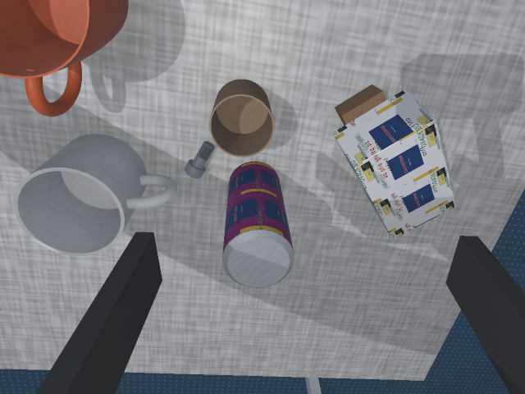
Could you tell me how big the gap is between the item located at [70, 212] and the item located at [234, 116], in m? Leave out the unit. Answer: 0.061
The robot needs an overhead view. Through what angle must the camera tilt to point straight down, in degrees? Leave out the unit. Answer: 28
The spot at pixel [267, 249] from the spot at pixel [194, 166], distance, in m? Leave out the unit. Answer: 0.136
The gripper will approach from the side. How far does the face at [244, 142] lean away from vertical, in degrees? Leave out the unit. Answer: 0
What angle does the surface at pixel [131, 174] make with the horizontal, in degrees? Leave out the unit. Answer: 90
